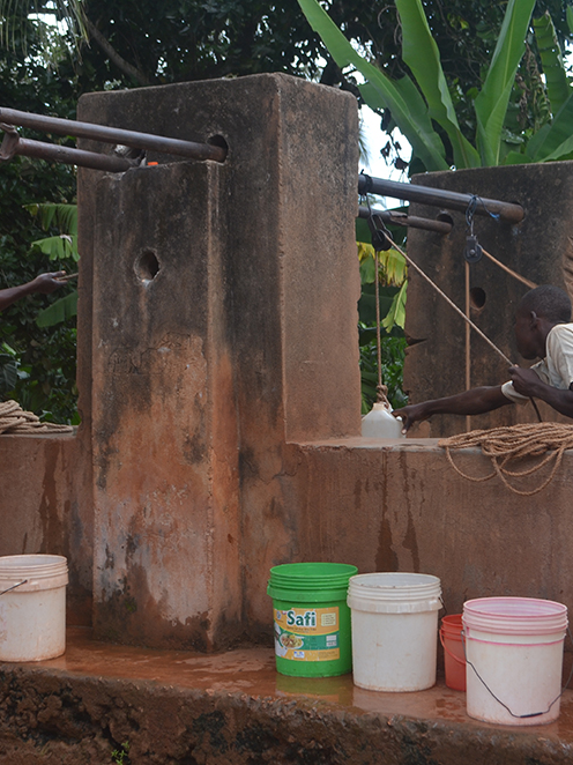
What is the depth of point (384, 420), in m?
5.08
